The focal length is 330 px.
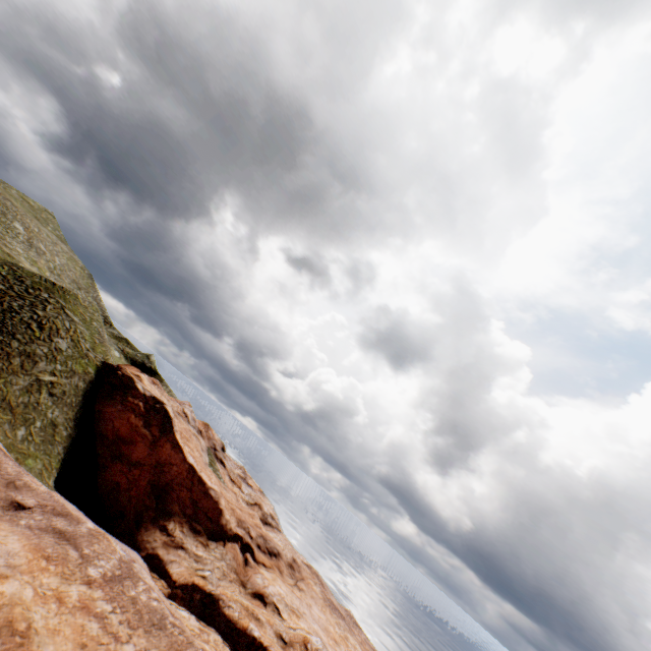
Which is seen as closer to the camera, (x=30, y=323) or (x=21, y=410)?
(x=21, y=410)

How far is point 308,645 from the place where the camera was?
30047 mm

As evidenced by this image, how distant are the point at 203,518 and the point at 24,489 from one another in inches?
760

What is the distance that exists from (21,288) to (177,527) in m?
30.0

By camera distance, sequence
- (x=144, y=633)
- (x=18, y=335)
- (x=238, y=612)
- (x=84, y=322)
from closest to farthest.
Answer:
(x=144, y=633), (x=238, y=612), (x=18, y=335), (x=84, y=322)

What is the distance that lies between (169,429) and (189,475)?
18.1ft

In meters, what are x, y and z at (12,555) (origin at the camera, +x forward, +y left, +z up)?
(17.09, 16.43, -12.10)

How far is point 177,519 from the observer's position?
33656mm

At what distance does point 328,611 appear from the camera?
135ft

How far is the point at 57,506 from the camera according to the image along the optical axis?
21359mm

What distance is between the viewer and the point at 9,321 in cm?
3059

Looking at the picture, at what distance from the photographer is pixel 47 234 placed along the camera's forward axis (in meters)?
64.4

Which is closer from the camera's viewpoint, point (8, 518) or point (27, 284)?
point (8, 518)

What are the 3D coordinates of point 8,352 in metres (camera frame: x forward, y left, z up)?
(28.88, 28.11, -2.39)

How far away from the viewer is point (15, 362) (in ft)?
95.5

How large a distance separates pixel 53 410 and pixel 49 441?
3108mm

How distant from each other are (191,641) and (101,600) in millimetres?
5724

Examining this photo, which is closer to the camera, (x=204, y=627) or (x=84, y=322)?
(x=204, y=627)

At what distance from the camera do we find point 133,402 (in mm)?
37375

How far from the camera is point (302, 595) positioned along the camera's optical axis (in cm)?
4019

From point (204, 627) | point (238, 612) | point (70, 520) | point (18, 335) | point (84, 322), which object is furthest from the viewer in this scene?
point (84, 322)

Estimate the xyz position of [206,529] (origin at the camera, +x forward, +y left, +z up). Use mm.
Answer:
(35875, 13061, -22478)

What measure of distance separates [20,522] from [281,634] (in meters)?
23.9
